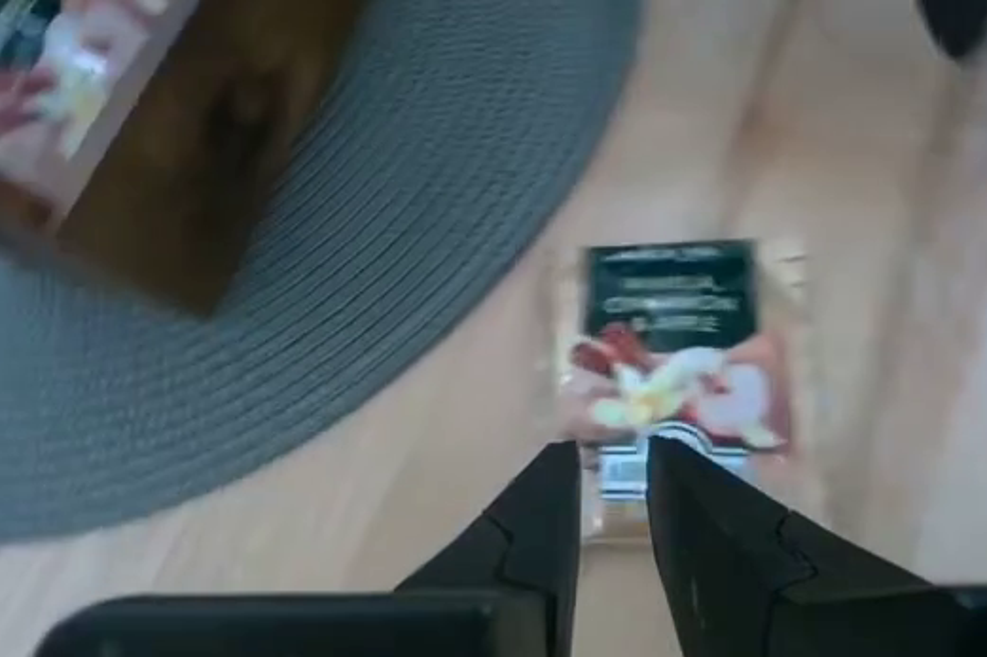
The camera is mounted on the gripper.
What distance is the pale tan tea sachet at (681, 362) from the robot's fingertips? Answer: 4.9 cm.
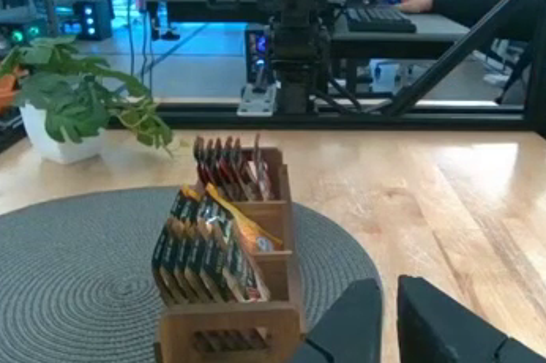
What distance is the tray at (229, 341) from the robot's fingertips? Answer: 16.9 cm.
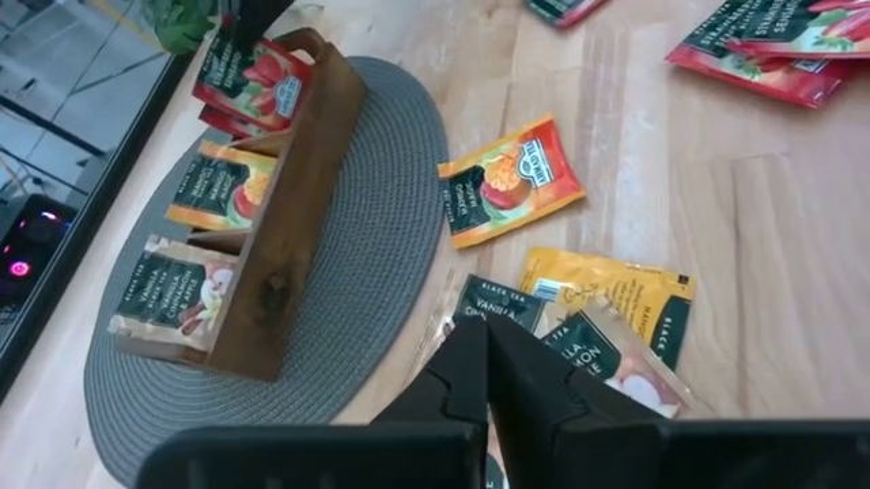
What distance is the tan sachets at (597, 357) from the robot's fingertips? Answer: 9.0 cm.
